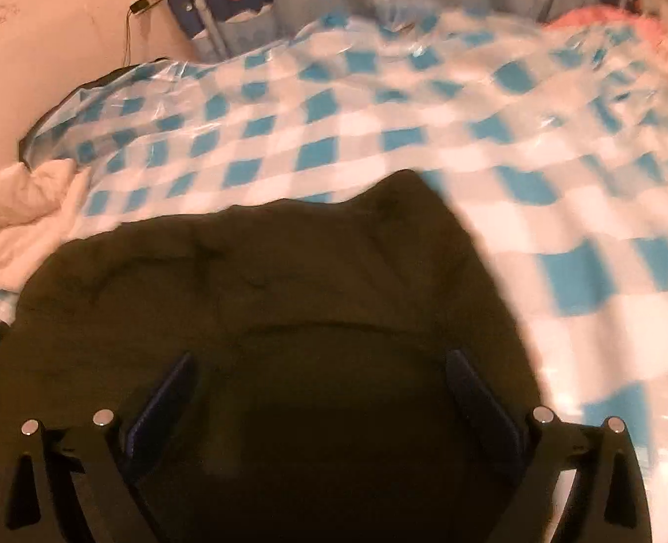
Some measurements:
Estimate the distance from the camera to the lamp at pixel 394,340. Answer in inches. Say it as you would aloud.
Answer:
No lamp in view.
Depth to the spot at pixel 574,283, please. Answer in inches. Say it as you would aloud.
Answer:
Seven inches.
